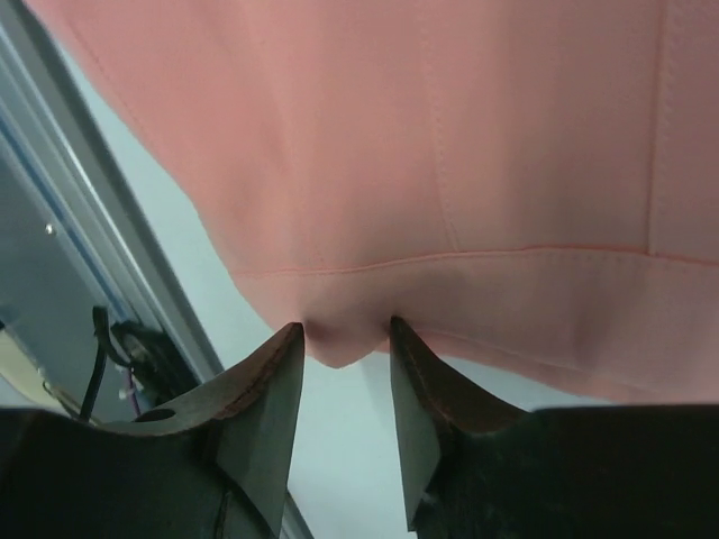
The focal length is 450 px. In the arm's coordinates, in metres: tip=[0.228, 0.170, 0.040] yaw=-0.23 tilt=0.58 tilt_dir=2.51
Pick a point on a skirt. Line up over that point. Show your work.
Skirt: at (449, 135)
Where the gripper would land: (362, 312)
Offset right in the image ≈ 0.024 m
Offset up in the image ≈ 0.066 m
Image right, in the arm's axes = (cos(yaw), sin(yaw)) = (cos(-0.23), sin(-0.23)) = (0.974, -0.228)
Image up, in the arm's axes = (-sin(yaw), cos(yaw)) = (0.228, 0.974)
Move = offset right × image right + offset up × image up = 0.024 × (0.974, -0.228) + 0.066 × (0.228, 0.974) = (0.038, 0.059) m
Target = tip + move = (0.228, 0.170) + (0.038, 0.059) = (0.266, 0.229) m
Length of the move = √(0.038² + 0.059²) = 0.070 m
Lined up to begin with (within 0.02 m)? 0.070 ≥ 0.02, so no
